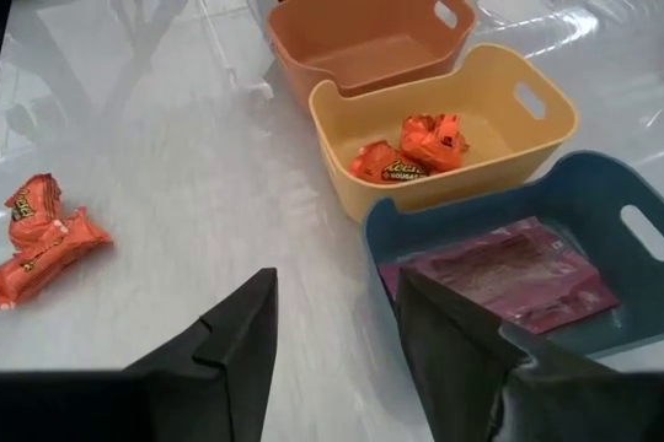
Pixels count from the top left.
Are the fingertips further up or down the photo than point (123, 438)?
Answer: Up
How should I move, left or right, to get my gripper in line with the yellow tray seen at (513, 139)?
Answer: right
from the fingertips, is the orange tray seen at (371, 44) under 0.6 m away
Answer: Yes
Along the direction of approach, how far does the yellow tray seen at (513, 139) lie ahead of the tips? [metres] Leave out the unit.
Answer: 0.197
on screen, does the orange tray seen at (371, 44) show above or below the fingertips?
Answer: Above
